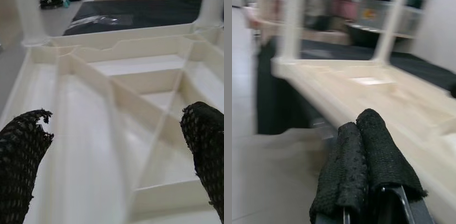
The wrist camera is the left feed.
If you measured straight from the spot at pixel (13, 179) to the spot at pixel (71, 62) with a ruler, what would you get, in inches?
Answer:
About 10.3 in apart.
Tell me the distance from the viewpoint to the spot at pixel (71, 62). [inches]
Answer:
Its depth is about 12.2 in.
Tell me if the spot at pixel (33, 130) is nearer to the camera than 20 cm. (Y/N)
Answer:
Y.
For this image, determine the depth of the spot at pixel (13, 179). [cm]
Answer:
Somewhere near 6.6 cm.
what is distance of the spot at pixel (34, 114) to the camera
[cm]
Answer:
I'd say 9.2 cm.
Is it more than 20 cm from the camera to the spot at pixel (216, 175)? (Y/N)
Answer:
N.
